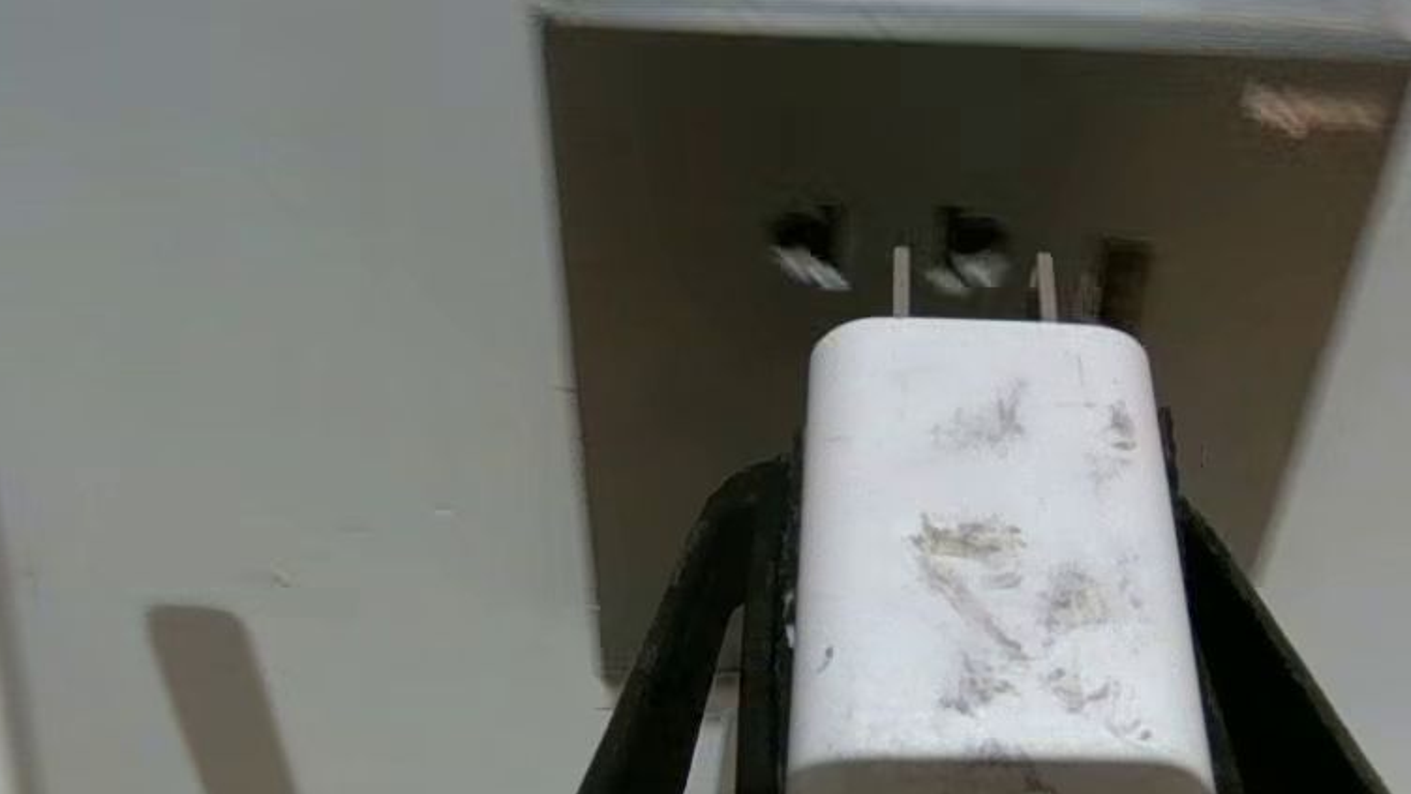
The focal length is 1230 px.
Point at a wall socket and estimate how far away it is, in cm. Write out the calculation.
Location: (1162, 145)
Endpoints: (571, 337), (1350, 266)
Apparent size = √((1350 − 571)² + (337 − 266)²) = 782 px
True size ≈ 8.9 cm
Depth = focal length × true size ÷ apparent size = 1230 × 8.9 ÷ 782 = 14.0 cm
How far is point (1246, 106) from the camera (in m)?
0.126
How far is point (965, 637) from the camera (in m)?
0.091
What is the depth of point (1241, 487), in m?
0.157
